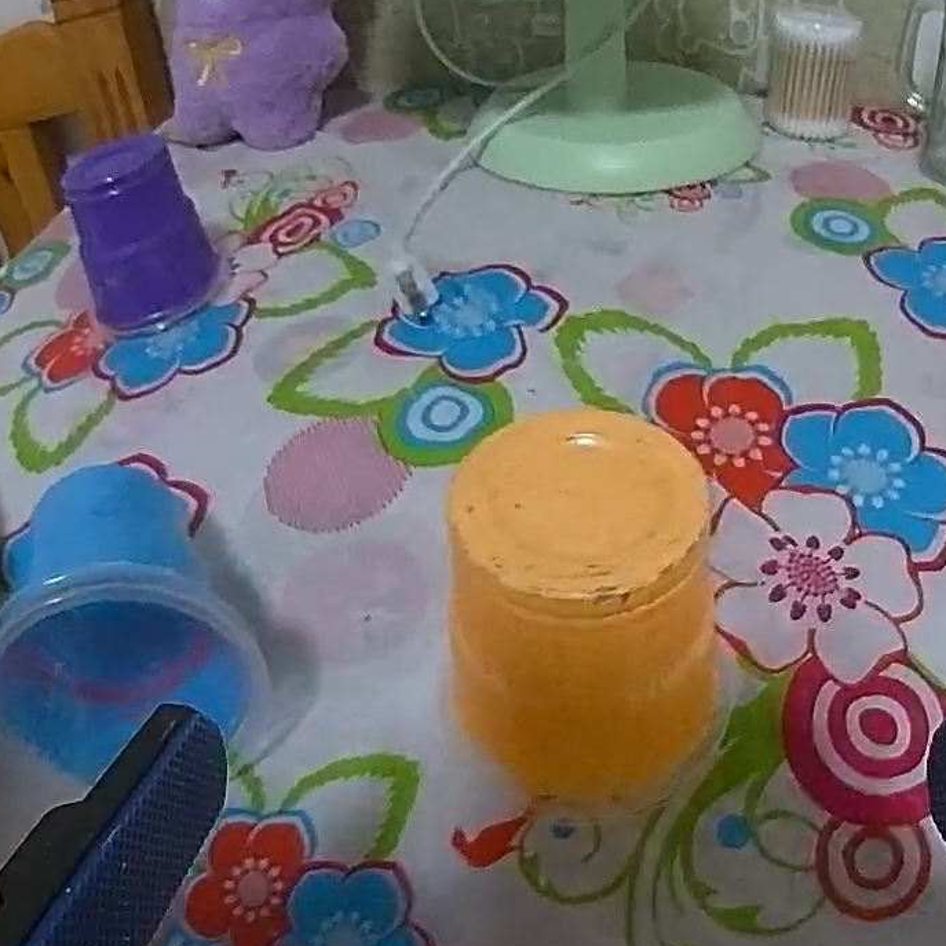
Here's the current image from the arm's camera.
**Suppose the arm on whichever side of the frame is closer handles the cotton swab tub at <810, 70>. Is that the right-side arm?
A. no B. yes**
B

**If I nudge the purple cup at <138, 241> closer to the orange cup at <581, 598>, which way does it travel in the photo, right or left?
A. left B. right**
B

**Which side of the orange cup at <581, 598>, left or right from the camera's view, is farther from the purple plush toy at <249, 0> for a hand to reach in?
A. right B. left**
A

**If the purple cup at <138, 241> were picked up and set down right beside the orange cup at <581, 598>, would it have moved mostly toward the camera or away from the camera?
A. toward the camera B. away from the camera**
A

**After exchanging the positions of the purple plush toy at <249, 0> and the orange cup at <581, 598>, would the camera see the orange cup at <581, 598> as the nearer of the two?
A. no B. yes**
A

